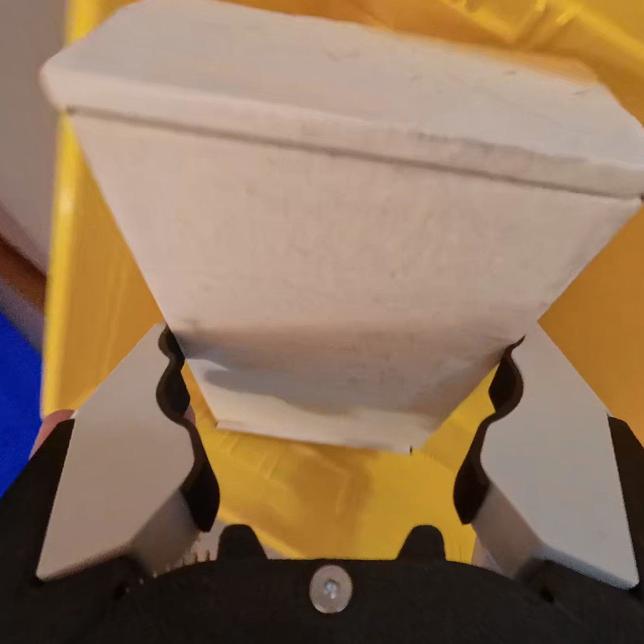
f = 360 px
### How far into the scene is the closed white mailer box at (x=340, y=210), counting from the camera?
2.9 inches

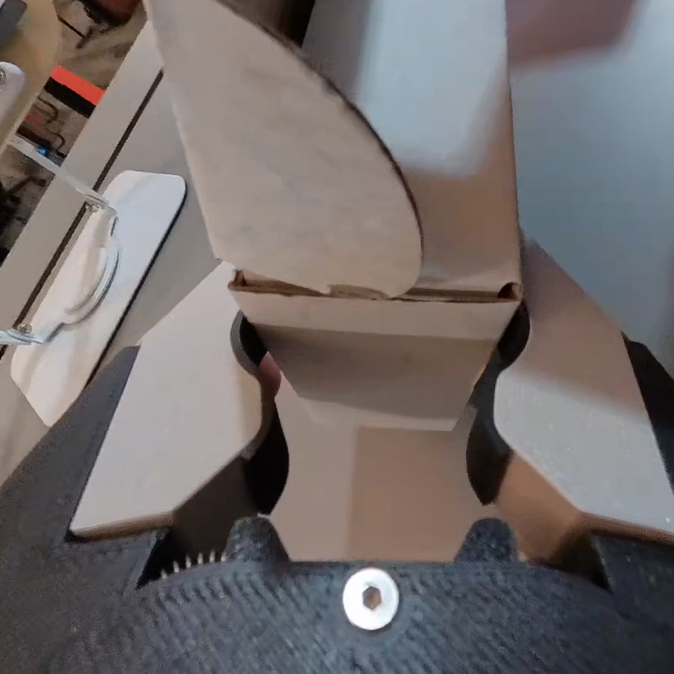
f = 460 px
### How far into the scene is the surface at (x=605, y=70), counting from the camera?
7.2 inches

